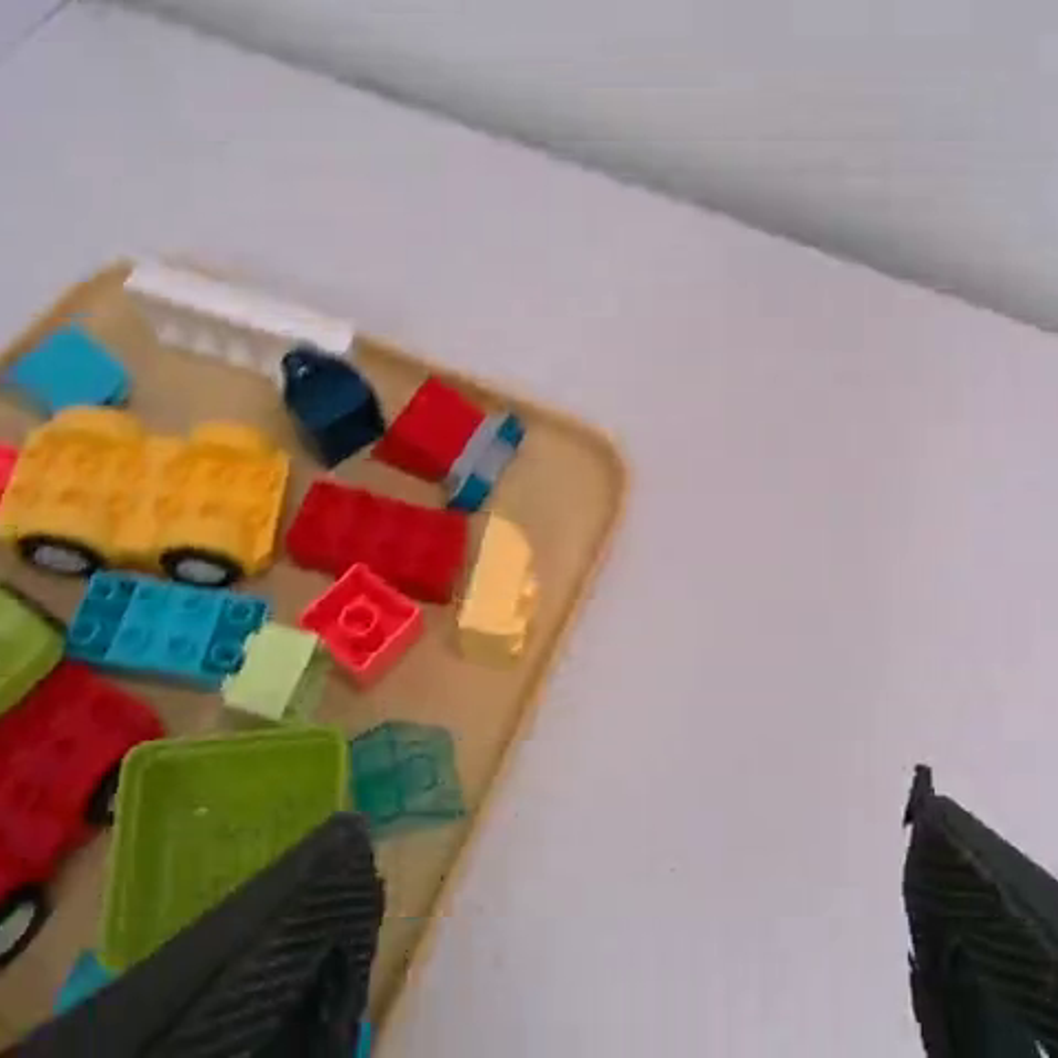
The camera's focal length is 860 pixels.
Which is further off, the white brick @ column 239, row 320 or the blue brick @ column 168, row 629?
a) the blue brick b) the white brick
b)

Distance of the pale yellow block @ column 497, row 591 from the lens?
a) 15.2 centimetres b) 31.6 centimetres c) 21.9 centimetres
b)

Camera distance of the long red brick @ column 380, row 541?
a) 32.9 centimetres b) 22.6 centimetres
a)

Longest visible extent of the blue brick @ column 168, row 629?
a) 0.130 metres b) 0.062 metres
b)

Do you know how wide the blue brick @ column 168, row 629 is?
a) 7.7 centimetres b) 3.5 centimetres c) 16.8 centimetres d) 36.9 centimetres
b)

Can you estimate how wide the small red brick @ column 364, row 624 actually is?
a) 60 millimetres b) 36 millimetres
b)

